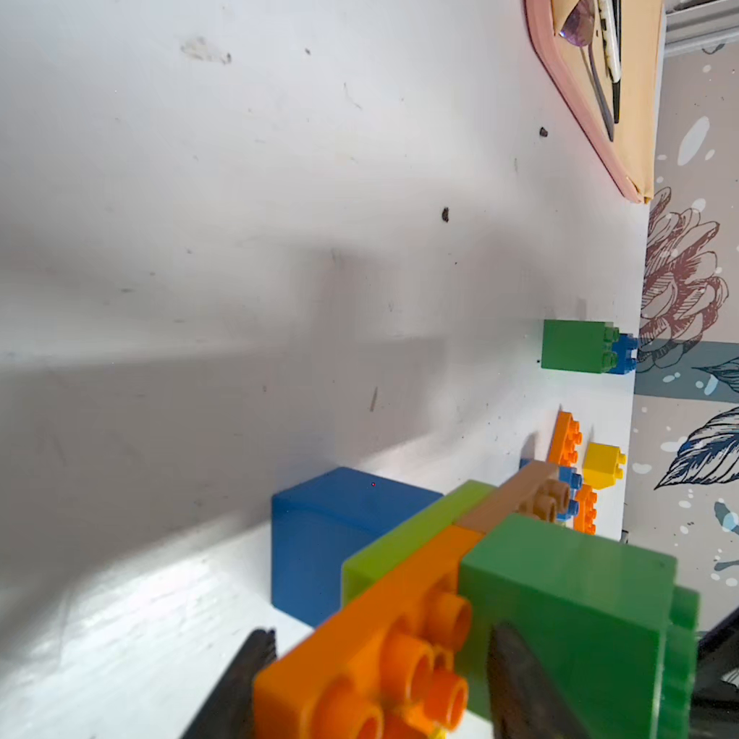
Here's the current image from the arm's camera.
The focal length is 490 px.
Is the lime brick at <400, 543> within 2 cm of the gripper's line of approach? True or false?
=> True
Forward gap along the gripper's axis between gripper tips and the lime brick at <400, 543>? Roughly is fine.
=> ~2 cm
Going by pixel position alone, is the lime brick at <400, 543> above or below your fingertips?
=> Above
